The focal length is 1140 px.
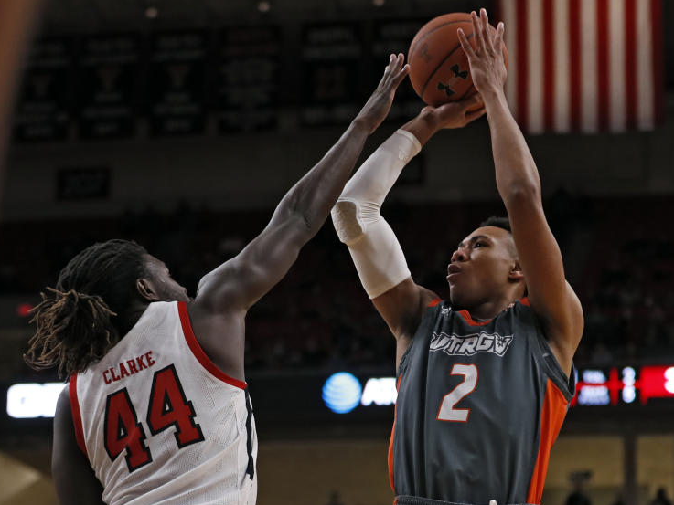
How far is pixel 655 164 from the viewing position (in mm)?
22796

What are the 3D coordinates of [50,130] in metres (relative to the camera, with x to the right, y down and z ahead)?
(-5.16, -2.21, 20.53)

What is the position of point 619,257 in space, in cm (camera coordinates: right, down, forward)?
(529, 9, 2144)

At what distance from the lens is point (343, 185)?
360 cm

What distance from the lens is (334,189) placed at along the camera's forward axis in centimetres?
352

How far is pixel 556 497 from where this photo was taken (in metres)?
21.4

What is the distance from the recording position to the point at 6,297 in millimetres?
21839

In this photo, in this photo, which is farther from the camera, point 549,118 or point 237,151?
point 237,151

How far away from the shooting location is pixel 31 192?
24.3 metres

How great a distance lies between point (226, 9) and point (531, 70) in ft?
29.8

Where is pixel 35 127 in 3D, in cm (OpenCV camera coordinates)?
(-547, -227, 2065)

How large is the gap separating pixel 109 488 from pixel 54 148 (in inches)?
871

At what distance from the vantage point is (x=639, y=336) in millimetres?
18541

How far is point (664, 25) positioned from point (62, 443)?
63.6 ft

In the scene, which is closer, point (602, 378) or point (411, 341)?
point (411, 341)

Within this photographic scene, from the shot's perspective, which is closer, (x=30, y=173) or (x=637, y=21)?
(x=637, y=21)

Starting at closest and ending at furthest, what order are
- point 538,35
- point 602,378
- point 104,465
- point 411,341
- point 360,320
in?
point 104,465 → point 411,341 → point 538,35 → point 602,378 → point 360,320

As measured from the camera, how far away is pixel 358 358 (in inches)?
709

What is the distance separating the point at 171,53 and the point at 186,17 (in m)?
1.90

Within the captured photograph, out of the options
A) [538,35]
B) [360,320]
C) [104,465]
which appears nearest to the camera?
[104,465]

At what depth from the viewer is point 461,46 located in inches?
166

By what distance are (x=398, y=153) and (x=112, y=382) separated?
1.39 m

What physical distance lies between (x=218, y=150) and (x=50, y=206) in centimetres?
378
